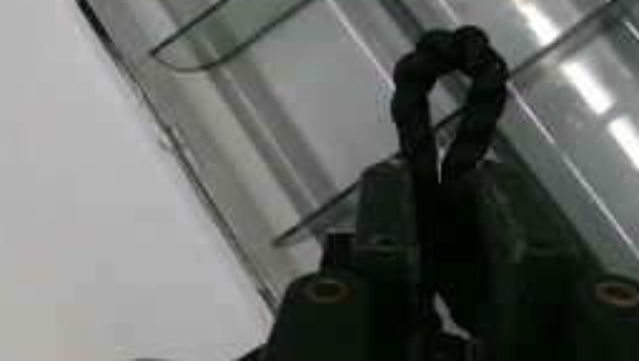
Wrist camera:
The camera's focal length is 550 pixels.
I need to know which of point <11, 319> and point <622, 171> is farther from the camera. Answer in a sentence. Of the pair point <11, 319> and point <622, 171>, the one farther out is point <11, 319>.
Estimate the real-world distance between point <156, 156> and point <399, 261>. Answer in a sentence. The Euclidean distance from point <156, 156> to point <399, 261> measures 4.7 in.
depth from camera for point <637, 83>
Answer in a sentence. Measured from the camera, point <637, 83> is 5.4 in away.
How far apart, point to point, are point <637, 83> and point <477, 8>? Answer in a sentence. Measured point to point, point <637, 83> and point <477, 8> are 1.9 in apart.
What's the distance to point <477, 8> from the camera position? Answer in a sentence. The z-distance from the camera to point <477, 8> is 5.9 in.
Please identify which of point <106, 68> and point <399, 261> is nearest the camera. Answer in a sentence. Point <106, 68> and point <399, 261> differ in depth, and the closer of them is point <399, 261>.
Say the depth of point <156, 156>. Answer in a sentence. The distance between the lens and point <156, 156> is 6.7 in.
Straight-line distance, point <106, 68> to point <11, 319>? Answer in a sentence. The segment joining point <106, 68> and point <11, 319> has a length of 3.2 in.
